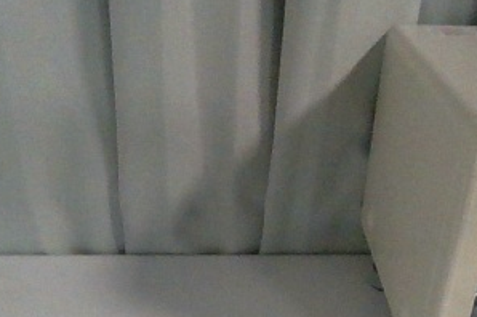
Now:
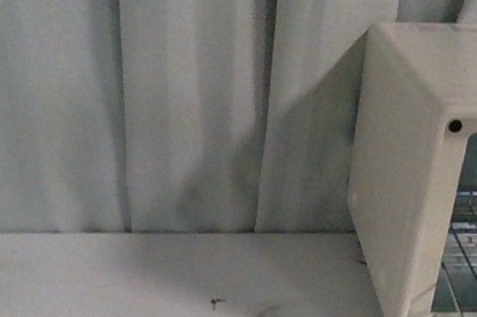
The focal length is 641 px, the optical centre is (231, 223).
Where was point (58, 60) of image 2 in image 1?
[42, 68]
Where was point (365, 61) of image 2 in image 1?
[383, 68]
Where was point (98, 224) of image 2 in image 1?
[88, 246]
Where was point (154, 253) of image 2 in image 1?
[149, 279]
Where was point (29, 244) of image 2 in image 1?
[13, 268]
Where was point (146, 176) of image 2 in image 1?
[140, 195]
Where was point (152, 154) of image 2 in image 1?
[147, 171]
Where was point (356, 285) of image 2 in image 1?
out of view
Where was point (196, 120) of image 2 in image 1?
[195, 134]
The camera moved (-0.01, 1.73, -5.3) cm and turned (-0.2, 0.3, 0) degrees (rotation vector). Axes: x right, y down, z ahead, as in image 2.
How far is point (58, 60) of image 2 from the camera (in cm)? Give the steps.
In image 1: (42, 68)
Lens distortion: small
With the camera's turn undone = (42, 68) rotated by (0.2, -0.3, 0) degrees = (38, 65)
Parallax in x = 38 − 58 = -20 px
Pixels from centre = 38 − 231 = -193 px
Depth = (focal length × move right − pixels from centre × move ahead) / parallax = (641 × (-0.01) − (-193) × (-5.3)) / (-20) = (-6.41 − 1022.9) / (-20) = -1029.31 / (-20) = 51.5 cm
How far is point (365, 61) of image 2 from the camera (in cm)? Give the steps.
In image 1: (383, 68)
Lens distortion: small
With the camera's turn undone = (383, 68) rotated by (0.2, -0.3, 0) degrees = (380, 66)
Parallax in x = 380 − 365 = 15 px
Pixels from centre = 380 − 231 = 149 px
Depth = (focal length × move right − pixels from centre × move ahead) / parallax = (641 × (-0.01) − 149 × (-5.3)) / 15 = (-6.41 − (-789.7)) / 15 = 783.29 / 15 = 52.2 cm
